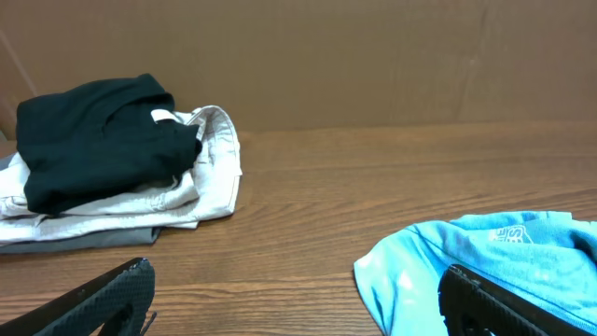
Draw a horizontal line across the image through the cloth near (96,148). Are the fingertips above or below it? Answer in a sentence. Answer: The fingertips appear below the cloth near (96,148) in the image.
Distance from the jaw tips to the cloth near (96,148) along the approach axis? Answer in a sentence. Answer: Along the gripper's pointing direction, the cloth near (96,148) lies ahead of the fingertips by 25.2 cm.
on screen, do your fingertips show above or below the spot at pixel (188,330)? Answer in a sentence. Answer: In the photo, the fingertips are above the spot at pixel (188,330).
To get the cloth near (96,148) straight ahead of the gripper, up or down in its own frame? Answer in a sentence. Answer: For pointing at the cloth near (96,148), the required vertical shift in the gripper's own frame is down.
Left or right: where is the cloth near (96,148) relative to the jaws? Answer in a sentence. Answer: With respect to the fingers, the cloth near (96,148) is located on the left.
